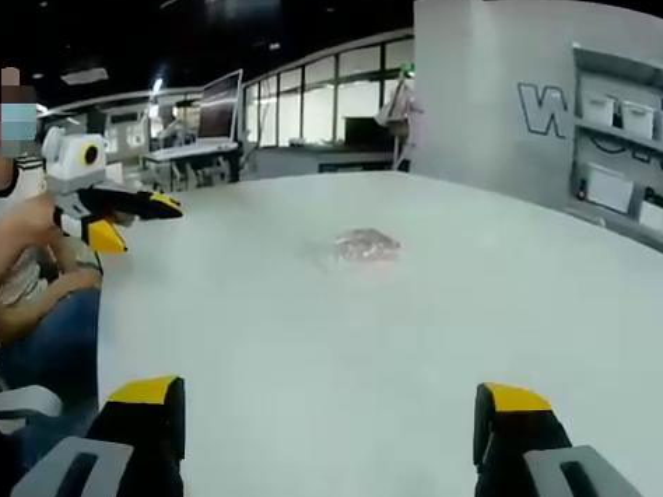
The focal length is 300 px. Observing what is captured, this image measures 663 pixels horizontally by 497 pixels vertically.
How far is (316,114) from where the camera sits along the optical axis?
4314 millimetres

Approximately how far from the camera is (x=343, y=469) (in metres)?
0.128

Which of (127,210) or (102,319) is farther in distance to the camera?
(127,210)

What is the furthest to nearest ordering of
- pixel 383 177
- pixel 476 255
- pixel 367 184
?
pixel 383 177 > pixel 367 184 > pixel 476 255

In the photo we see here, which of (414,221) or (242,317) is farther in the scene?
(414,221)

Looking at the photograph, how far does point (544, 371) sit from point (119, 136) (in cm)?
549.4

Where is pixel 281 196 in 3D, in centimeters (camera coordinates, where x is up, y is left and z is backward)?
(13.1, 12.5, -73.3)

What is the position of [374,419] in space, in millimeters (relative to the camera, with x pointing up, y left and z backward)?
(-107, -27, -162)

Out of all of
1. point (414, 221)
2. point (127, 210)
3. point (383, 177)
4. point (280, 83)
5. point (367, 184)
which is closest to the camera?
point (127, 210)

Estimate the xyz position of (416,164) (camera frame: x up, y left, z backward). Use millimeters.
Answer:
(849, -861, -2827)

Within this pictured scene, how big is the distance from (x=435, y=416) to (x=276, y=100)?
17.220 ft

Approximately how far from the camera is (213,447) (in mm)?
132

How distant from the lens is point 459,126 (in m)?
2.371

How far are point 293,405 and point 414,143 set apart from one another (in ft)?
9.631

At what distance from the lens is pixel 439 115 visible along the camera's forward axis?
2.471 metres

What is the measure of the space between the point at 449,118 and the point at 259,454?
287.1cm

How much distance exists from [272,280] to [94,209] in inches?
9.23

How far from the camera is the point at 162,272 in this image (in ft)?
1.075

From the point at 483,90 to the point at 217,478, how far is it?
2890 millimetres

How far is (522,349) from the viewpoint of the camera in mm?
217

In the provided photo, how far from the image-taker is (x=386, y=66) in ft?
10.575

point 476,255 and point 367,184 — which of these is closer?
point 476,255

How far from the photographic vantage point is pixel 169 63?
3523 mm
